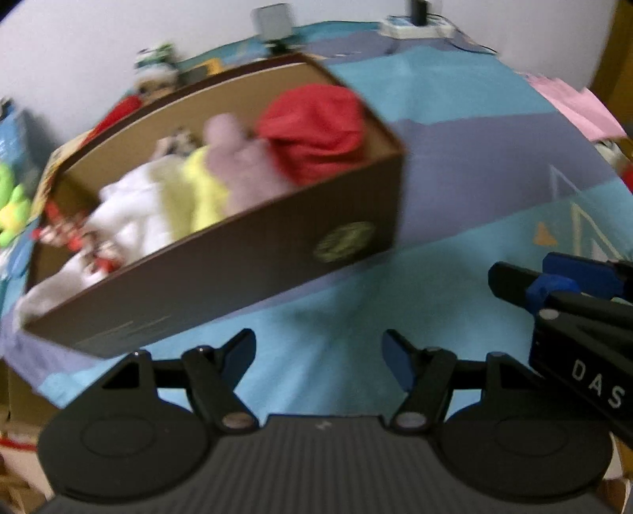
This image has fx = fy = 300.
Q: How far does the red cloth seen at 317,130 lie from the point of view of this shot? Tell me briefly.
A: 19.1 centimetres, roughly.
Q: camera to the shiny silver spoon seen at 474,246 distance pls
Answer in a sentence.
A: I don't see any shiny silver spoon in this image.
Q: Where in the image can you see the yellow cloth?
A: 198,193
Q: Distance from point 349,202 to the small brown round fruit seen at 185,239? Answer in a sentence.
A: I don't see a small brown round fruit.
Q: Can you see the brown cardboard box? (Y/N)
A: Y
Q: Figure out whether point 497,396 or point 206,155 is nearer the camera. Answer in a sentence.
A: That would be point 497,396.
